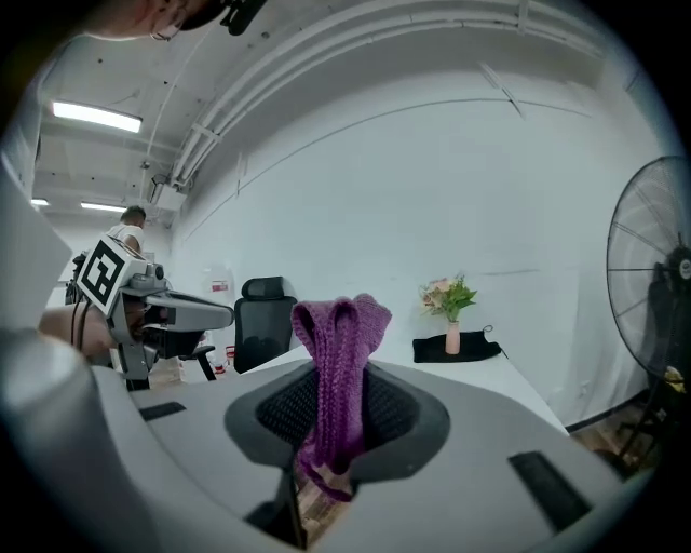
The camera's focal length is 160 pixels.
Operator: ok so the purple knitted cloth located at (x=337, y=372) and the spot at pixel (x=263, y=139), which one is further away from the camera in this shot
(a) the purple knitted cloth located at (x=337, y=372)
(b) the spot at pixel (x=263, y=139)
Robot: b
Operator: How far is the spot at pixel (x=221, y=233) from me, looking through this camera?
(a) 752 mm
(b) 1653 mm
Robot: b
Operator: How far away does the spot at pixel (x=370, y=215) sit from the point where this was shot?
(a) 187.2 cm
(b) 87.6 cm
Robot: b
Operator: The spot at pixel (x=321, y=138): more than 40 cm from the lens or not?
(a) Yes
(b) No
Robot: a
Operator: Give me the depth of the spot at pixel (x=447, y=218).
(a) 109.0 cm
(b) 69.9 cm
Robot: b
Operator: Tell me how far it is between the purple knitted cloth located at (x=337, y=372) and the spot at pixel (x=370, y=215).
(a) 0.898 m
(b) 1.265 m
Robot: a
